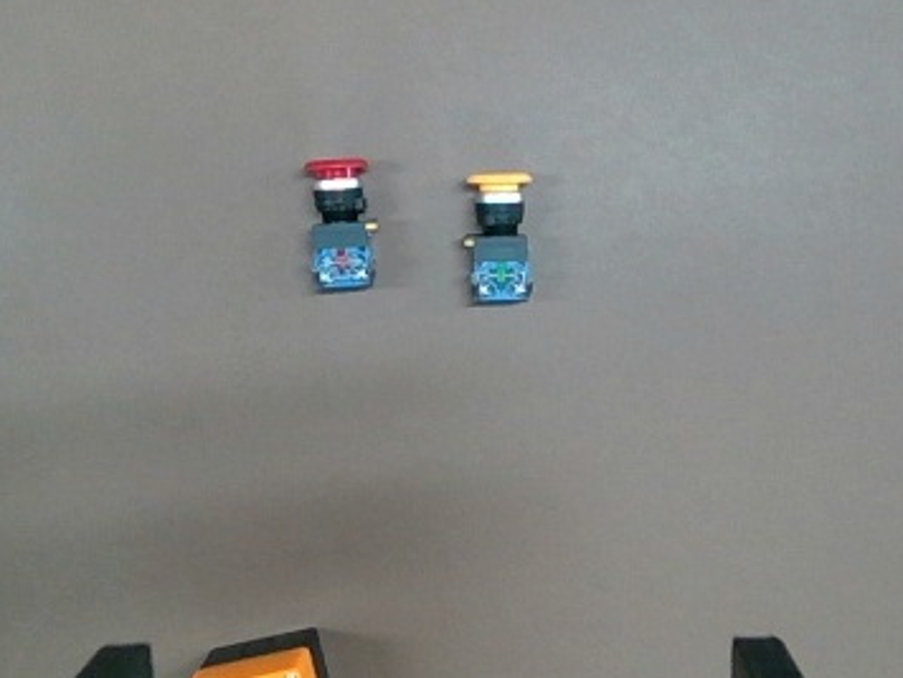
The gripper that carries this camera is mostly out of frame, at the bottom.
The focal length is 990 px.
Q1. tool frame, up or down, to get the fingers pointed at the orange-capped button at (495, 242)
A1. Up

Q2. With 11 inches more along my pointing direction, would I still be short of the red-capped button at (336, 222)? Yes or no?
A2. Yes

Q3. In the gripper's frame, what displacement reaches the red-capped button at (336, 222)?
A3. 88 millimetres left, 57 millimetres up, 437 millimetres forward

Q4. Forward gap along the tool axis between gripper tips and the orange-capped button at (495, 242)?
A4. About 428 millimetres

